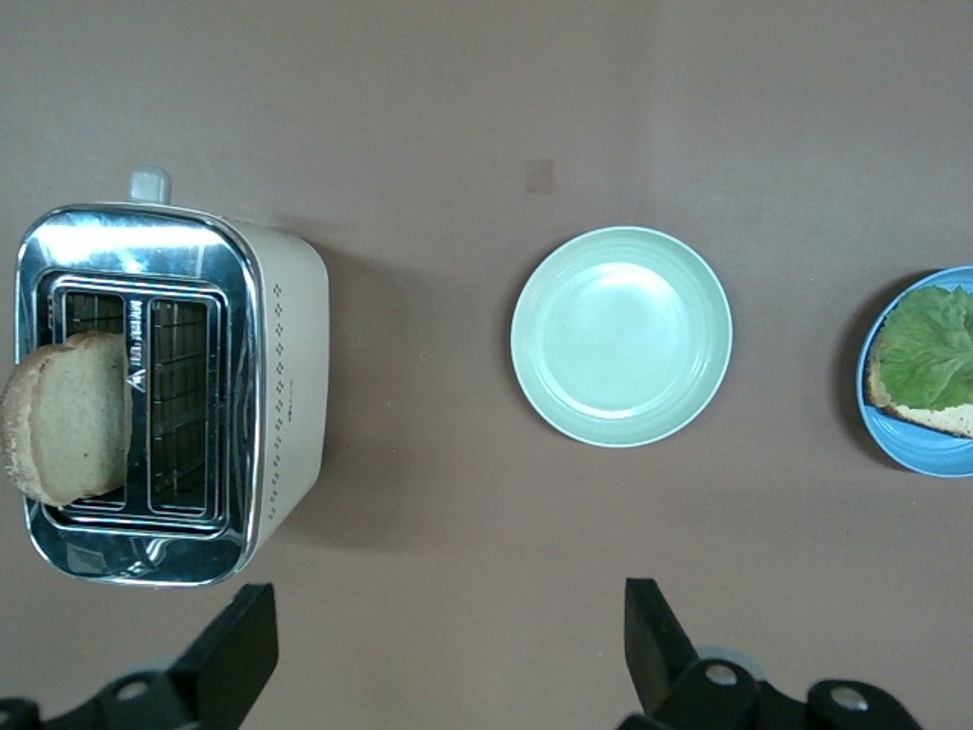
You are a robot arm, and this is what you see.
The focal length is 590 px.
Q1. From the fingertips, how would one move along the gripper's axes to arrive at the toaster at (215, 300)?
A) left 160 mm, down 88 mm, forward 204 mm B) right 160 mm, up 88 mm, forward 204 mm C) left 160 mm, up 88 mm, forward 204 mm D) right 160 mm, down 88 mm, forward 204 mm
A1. C)

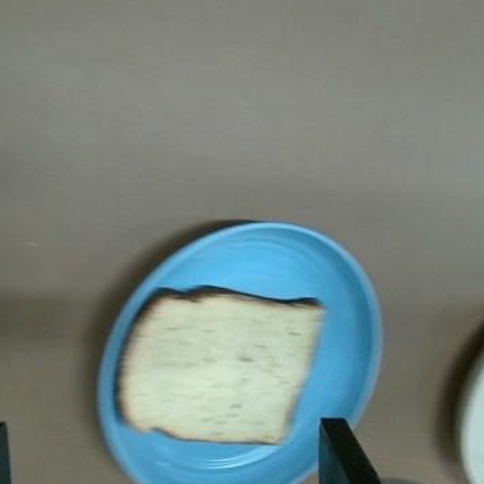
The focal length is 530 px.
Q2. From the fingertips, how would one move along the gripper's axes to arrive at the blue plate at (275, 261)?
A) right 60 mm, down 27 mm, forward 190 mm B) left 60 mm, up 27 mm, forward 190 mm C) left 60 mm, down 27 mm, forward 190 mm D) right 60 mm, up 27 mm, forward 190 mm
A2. D)

